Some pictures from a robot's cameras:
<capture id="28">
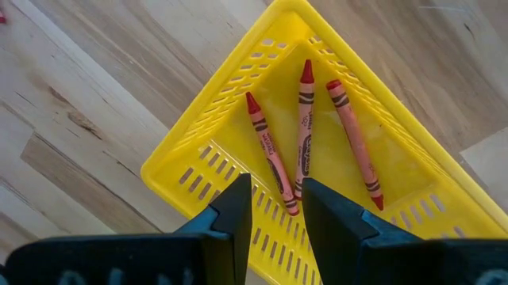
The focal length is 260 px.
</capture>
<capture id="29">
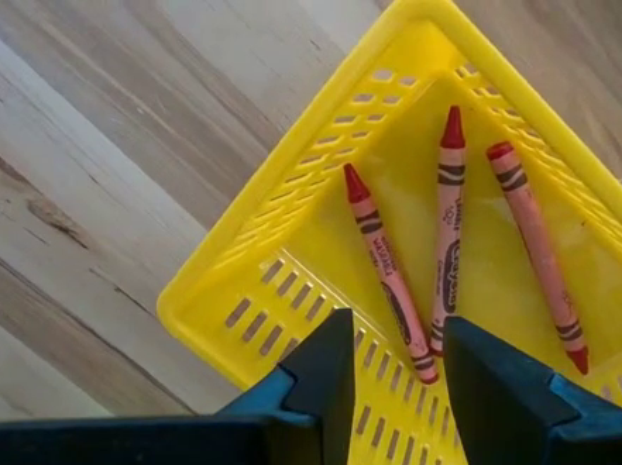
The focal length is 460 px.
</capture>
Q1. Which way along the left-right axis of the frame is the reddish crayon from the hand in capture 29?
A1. right

